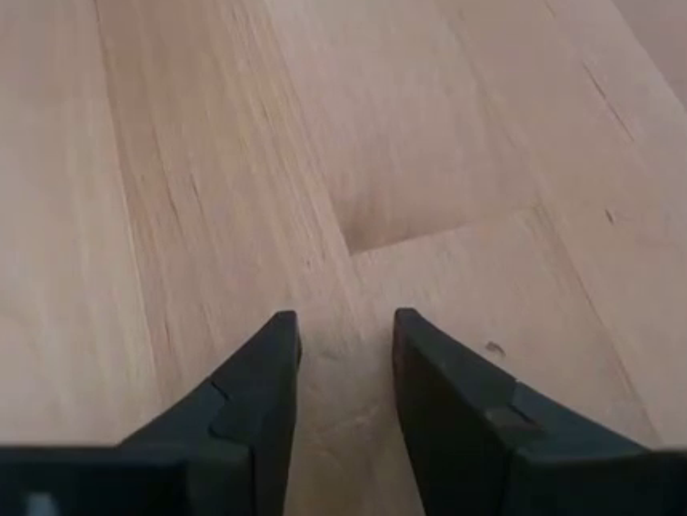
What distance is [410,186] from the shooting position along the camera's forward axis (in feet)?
0.422

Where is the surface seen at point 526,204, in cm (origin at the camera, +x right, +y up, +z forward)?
(4.3, 1.3, 12.8)

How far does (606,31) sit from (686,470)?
145 millimetres

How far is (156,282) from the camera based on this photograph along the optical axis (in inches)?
4.64

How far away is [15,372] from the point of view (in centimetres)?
10.8

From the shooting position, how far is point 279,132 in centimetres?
13.4

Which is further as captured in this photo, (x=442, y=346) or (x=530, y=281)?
(x=530, y=281)

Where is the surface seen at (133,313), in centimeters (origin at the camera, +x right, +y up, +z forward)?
(-4.8, -1.3, 11.5)

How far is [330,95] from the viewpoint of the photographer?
0.455ft

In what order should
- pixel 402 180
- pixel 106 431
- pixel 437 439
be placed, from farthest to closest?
pixel 402 180 → pixel 106 431 → pixel 437 439

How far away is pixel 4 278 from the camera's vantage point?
0.116m

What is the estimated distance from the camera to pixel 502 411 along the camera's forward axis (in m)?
0.070

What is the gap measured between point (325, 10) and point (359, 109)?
0.036m

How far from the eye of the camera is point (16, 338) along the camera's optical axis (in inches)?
4.36

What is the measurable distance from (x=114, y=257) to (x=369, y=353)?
0.064 meters

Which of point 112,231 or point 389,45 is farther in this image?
point 389,45

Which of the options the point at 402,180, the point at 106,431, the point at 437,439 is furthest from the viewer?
the point at 402,180

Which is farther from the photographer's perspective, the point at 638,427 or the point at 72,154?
the point at 72,154

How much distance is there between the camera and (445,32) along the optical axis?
0.488 ft

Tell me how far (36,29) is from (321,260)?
11.1 cm

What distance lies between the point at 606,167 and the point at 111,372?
0.127 m

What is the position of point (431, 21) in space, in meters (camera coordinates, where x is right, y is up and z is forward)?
(0.025, 0.067, 0.150)

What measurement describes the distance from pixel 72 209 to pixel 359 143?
73 mm
